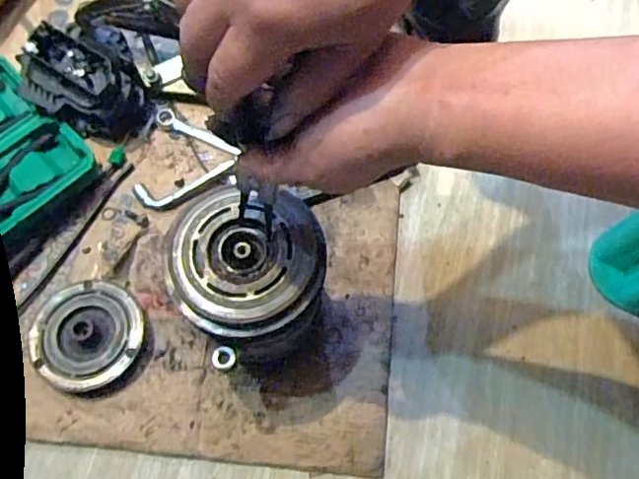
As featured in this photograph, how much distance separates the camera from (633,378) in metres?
0.54

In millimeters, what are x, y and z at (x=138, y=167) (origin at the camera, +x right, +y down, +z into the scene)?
(-195, -78, 620)

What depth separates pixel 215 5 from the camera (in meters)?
0.25

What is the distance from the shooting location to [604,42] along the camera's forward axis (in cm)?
25.2

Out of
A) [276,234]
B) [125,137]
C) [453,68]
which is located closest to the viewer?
[453,68]

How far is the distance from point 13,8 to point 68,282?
0.36 meters

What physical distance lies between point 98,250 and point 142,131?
142mm

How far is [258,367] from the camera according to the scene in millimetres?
546

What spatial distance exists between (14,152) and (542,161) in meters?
0.55

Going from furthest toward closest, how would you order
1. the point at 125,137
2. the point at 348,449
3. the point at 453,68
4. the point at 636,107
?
the point at 125,137
the point at 348,449
the point at 453,68
the point at 636,107

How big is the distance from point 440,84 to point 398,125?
2.7cm

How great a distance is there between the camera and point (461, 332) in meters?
0.56

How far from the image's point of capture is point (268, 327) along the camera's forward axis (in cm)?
40.1

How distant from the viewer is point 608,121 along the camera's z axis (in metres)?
0.24

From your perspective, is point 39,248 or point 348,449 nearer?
point 348,449

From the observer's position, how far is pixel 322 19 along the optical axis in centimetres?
23.7

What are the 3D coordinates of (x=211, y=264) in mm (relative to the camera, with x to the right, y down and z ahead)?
(-76, 18, 408)

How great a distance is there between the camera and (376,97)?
0.904 ft

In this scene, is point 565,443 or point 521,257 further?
point 521,257

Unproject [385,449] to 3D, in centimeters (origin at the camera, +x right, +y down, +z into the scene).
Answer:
(5.9, 18.9, 51.7)

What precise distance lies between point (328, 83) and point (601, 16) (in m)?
0.59

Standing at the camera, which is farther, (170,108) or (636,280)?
(170,108)

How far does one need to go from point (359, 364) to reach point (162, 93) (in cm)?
36.6
